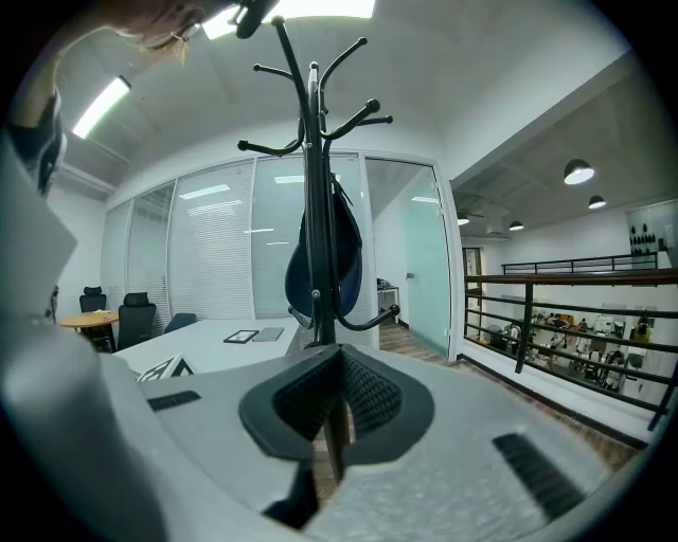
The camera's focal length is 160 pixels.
Estimate the distance from the camera to the point at (x=475, y=267). Give it in m. Round it. Number only. 3.7
Estimate the distance from the camera to the point at (x=440, y=318). Give it in m. Round it. Number only. 1.7
Estimate the distance from the camera to the point at (x=479, y=209). Give it in m. Round it. Number only. 3.1
Estimate the distance from the camera to the point at (x=360, y=322). Give it in m. Round it. Number only. 1.4
Estimate the distance from the camera to the point at (x=349, y=284). Give it in m. Round it. Number only. 0.3
